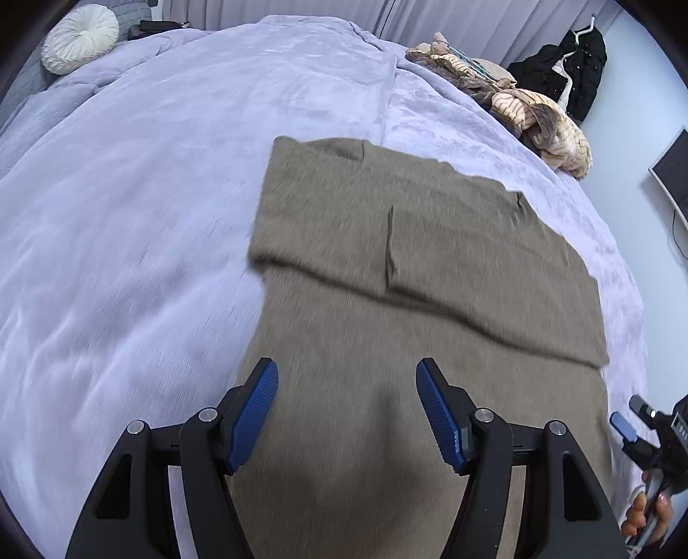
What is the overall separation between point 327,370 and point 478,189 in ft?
0.880

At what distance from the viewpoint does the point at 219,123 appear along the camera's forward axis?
21.6cm

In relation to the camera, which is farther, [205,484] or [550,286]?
[550,286]

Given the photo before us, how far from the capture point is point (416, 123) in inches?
12.96

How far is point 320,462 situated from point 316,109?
36.1 centimetres

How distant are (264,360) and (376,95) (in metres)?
0.452

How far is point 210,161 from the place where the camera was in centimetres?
18.8

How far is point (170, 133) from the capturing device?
0.191 metres

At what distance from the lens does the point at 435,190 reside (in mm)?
248

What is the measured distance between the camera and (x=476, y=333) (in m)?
0.187

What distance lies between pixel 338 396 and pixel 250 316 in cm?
6.6

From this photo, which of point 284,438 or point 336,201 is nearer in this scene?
point 284,438

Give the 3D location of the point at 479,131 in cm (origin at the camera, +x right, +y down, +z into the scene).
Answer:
(25.6, -31.0, 39.3)

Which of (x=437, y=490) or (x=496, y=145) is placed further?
(x=496, y=145)

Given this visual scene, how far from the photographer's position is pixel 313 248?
6.88 inches

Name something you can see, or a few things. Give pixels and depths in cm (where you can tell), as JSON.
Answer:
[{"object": "black jacket", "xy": [576, 64]}, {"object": "lavender bedspread", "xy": [150, 193], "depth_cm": 15.6}, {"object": "olive-brown knit sweater", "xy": [412, 267], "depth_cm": 19.4}]

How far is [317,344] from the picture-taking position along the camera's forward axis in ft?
0.486

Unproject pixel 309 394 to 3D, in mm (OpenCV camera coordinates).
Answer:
(-19, 54, 134)
